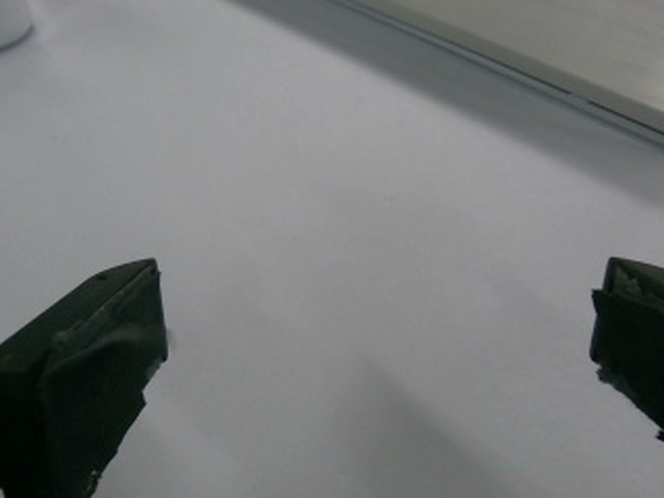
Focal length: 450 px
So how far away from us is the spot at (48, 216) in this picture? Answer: About 19.6 centimetres.
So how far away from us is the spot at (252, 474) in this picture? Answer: About 13.6 centimetres.
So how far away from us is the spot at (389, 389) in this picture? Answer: About 15.0 centimetres.
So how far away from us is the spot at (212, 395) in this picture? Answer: About 15.0 centimetres.
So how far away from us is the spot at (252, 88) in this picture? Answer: About 24.9 centimetres.
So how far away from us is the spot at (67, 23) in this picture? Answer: About 29.1 centimetres.
